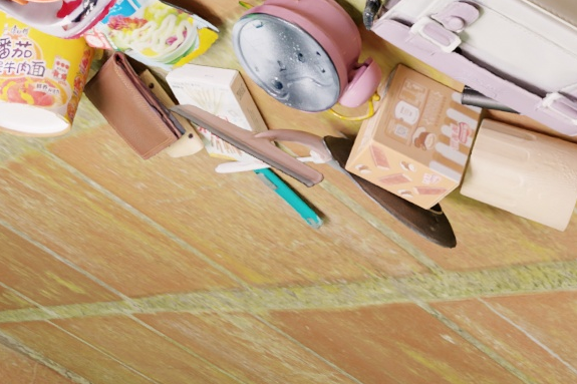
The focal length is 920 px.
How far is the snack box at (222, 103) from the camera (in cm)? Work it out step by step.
Opposite edges: (188, 63), (245, 158)
True size parallel to the image plane ~ 12.8 cm
Size in the image = sqrt((245 - 188)**2 + (158 - 63)**2) = 111 px
Depth = focal length * true size / size in the image = 920 * 12.8 / 111 = 106.1 cm
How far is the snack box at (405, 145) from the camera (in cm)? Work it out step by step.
Opposite edges: (445, 85), (391, 192)
True size parallel to the image plane ~ 11.7 cm
Size in the image = sqrt((445 - 391)**2 + (192 - 85)**2) = 120 px
Depth = focal length * true size / size in the image = 920 * 11.7 / 120 = 89.7 cm
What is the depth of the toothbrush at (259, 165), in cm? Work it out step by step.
Opposite edges: (214, 169), (318, 156)
True size parallel to the image plane ~ 12.7 cm
Size in the image = sqrt((318 - 214)**2 + (169 - 156)**2) = 105 px
Depth = focal length * true size / size in the image = 920 * 12.7 / 105 = 111.3 cm
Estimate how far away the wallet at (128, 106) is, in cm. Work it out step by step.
Opposite edges: (101, 67), (166, 148)
True size parallel to the image plane ~ 12.2 cm
Size in the image = sqrt((166 - 101)**2 + (148 - 67)**2) = 104 px
Depth = focal length * true size / size in the image = 920 * 12.2 / 104 = 107.9 cm
